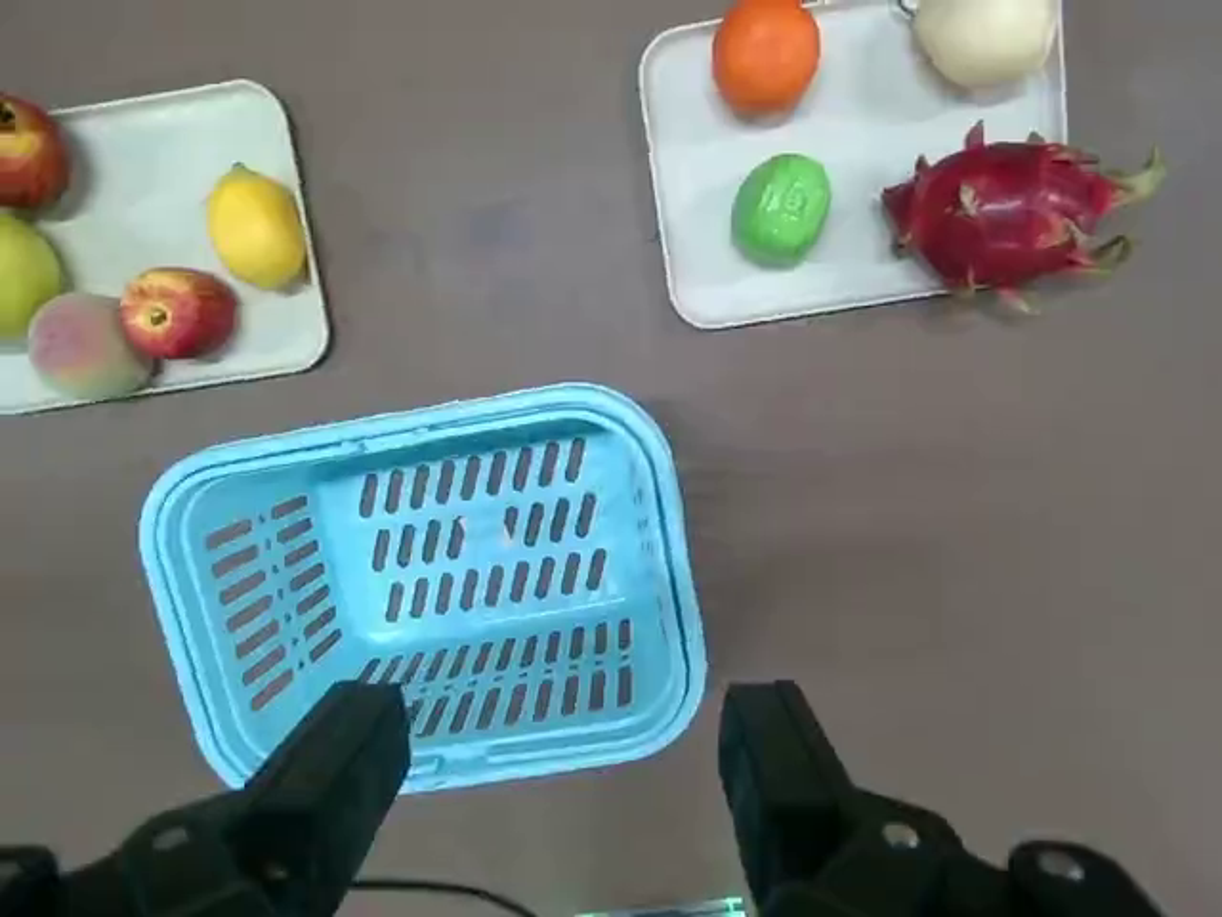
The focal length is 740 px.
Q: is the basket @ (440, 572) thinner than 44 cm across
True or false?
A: true
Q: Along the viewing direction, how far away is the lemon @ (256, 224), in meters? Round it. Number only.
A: 0.52
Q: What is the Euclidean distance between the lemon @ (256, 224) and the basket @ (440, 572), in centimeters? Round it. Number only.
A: 30
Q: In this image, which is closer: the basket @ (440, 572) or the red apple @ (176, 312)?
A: red apple
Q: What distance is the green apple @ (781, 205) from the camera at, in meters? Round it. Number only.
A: 0.50
